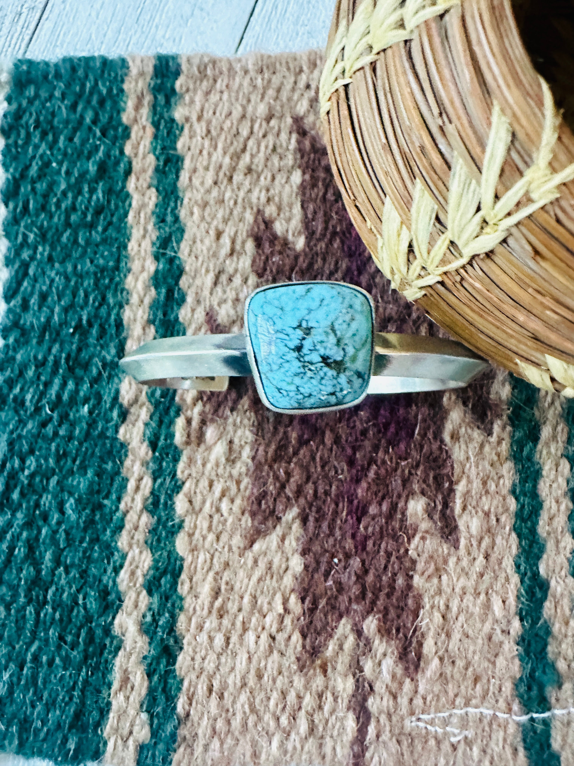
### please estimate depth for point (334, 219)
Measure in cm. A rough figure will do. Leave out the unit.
19

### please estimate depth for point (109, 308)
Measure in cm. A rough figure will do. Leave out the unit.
19

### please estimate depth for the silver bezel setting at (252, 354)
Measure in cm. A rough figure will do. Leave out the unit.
16

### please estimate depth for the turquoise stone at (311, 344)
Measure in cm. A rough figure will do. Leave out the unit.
16

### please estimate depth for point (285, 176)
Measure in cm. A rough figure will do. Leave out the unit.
19

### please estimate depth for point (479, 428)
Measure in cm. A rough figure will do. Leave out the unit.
18

